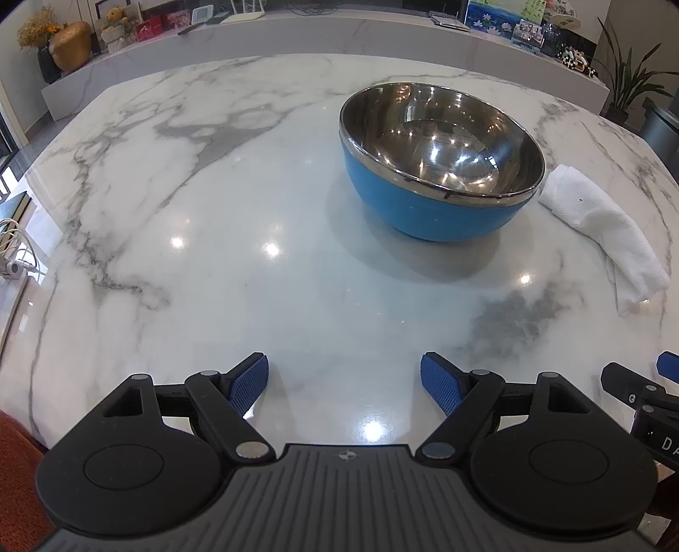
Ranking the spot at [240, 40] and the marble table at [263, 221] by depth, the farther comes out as the spot at [240, 40].
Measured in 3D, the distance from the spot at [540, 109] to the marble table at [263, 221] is 17 inches.
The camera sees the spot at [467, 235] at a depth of 7 inches.
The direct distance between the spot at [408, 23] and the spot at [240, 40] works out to 29 inches.
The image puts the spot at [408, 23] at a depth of 38 inches.
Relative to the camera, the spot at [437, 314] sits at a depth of 7 inches.
